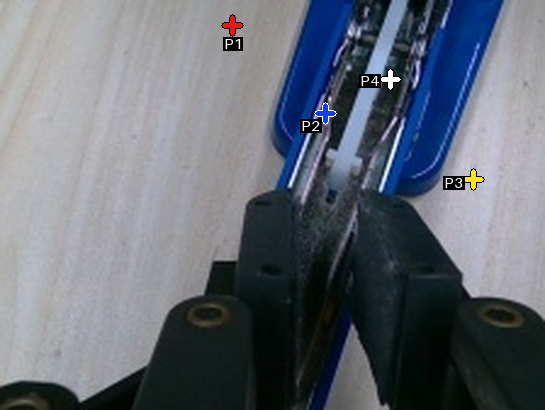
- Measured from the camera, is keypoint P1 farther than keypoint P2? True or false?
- true
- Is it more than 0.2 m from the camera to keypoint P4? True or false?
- false
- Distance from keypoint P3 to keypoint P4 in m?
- 0.043 m
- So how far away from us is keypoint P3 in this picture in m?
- 0.149 m
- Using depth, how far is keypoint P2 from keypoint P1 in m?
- 0.071 m
